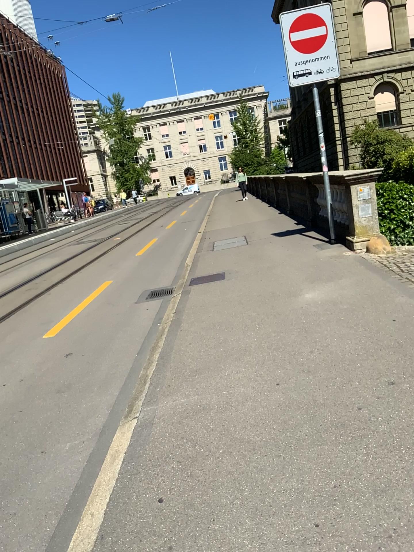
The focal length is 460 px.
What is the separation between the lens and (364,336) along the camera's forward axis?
348 cm

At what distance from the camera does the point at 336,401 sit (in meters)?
2.66

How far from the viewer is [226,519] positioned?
194 centimetres

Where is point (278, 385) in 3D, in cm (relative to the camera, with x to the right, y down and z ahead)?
(45, 72, 299)

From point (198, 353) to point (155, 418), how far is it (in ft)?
2.98

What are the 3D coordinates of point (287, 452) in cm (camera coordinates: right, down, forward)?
(39, 89, 230)

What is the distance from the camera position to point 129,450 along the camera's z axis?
2.61 meters

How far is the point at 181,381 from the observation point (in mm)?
3324

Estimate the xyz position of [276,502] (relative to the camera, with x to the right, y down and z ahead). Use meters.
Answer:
(0.29, 0.97, 1.98)

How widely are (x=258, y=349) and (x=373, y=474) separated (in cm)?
164

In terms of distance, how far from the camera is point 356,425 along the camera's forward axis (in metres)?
2.40

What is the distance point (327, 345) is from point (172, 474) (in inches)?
63.9

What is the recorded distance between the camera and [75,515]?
226 centimetres

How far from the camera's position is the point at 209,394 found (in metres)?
3.07

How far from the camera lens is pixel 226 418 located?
274cm
